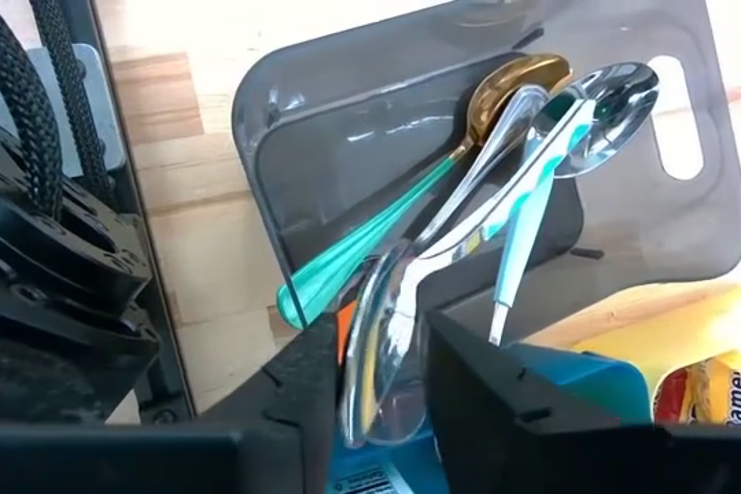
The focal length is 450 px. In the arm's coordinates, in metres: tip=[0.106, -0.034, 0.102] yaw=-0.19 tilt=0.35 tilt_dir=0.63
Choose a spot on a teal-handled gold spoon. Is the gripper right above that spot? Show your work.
Teal-handled gold spoon: at (371, 236)
Where the gripper would land: (322, 283)
Error right in the picture: about 0.023 m
Error up in the picture: about 0.018 m
Picture right, in the arm's axes = (cos(yaw), sin(yaw)) = (cos(-0.19), sin(-0.19)) = (0.982, -0.189)
Picture up, in the arm's axes = (-sin(yaw), cos(yaw)) = (0.189, 0.982)
Move = error right * picture right + error up * picture up = 0.023 * (0.982, -0.189) + 0.018 * (0.189, 0.982) = (0.026, 0.013) m
Goal = tip + move = (0.106, -0.034) + (0.026, 0.013) = (0.132, -0.021) m
Length of the move = sqrt(0.026^2 + 0.013^2) = 0.029 m
Lined up (within 0.02 m)? 0.029 >= 0.02, so no
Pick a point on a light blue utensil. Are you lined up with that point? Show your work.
Light blue utensil: at (520, 235)
Where the gripper would land: (322, 283)
Error right in the picture: about 0.081 m
Error up in the picture: about 0.019 m
Picture right, in the arm's axes = (cos(yaw), sin(yaw)) = (cos(-0.19), sin(-0.19)) = (0.982, -0.189)
Picture up, in the arm's axes = (-sin(yaw), cos(yaw)) = (0.189, 0.982)
Move = error right * picture right + error up * picture up = 0.081 * (0.982, -0.189) + 0.019 * (0.189, 0.982) = (0.083, 0.003) m
Goal = tip + move = (0.106, -0.034) + (0.083, 0.003) = (0.189, -0.031) m
Length of the move = sqrt(0.083^2 + 0.003^2) = 0.083 m
Lined up (within 0.02 m)? 0.083 >= 0.02, so no
